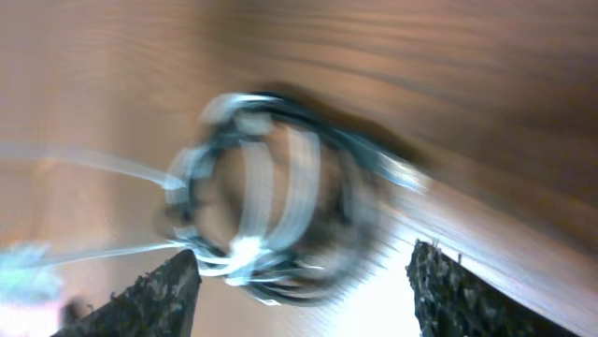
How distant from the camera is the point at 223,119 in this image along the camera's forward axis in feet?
0.700

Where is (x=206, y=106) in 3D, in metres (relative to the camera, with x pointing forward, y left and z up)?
(0.228, 0.067, 0.046)

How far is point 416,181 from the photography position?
0.129 meters

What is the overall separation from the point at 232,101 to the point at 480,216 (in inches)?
6.31

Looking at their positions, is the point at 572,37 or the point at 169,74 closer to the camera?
the point at 572,37

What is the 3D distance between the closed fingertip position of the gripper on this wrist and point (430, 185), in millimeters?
69

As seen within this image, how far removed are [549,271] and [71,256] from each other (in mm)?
611

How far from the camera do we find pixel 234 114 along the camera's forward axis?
0.675 feet

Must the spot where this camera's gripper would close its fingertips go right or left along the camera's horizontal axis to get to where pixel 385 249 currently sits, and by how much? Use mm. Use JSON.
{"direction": "right", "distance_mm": 41}

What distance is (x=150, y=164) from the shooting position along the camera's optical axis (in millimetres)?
292

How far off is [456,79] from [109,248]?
414 mm

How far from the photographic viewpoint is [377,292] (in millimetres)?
141

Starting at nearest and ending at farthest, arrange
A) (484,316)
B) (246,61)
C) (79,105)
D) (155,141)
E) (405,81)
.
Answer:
(484,316) → (405,81) → (246,61) → (155,141) → (79,105)

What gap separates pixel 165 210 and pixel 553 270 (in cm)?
26.9

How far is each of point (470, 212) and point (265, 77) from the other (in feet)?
0.436

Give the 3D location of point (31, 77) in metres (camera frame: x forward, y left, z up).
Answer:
(0.664, 0.585, 0.198)

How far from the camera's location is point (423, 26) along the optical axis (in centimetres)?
12.5

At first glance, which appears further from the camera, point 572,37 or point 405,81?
point 405,81

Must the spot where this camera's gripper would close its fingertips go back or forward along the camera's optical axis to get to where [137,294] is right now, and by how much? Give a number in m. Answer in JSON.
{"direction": "back", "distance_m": 0.028}

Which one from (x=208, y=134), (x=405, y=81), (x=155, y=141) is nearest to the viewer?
(x=405, y=81)

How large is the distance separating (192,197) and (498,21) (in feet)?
0.720

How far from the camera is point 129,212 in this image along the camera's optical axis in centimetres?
33.0

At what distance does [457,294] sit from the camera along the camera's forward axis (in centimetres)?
7.3

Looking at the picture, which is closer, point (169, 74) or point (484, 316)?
point (484, 316)

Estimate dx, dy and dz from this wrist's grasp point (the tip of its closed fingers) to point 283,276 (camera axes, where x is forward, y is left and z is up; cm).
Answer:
(8.5, 0.7, -3.0)

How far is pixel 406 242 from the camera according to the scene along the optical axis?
0.432ft

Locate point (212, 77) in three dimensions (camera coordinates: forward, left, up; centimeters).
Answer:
(22.3, 6.2, 6.6)
